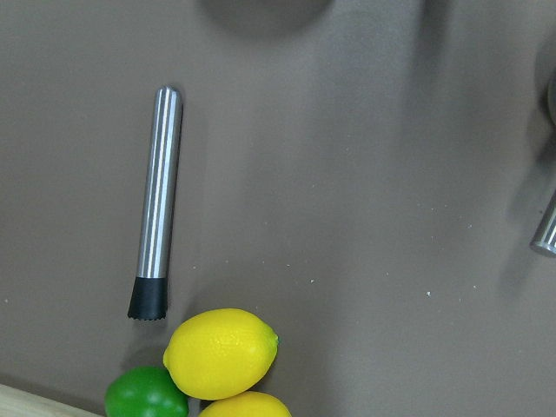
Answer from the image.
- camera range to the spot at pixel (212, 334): 303 mm
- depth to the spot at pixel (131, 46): 389 mm
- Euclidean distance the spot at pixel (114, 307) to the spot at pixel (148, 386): 86 mm
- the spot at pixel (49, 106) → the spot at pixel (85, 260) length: 157 mm
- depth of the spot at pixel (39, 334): 380 mm
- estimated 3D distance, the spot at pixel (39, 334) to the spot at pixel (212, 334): 195 mm
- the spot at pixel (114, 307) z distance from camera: 372 mm
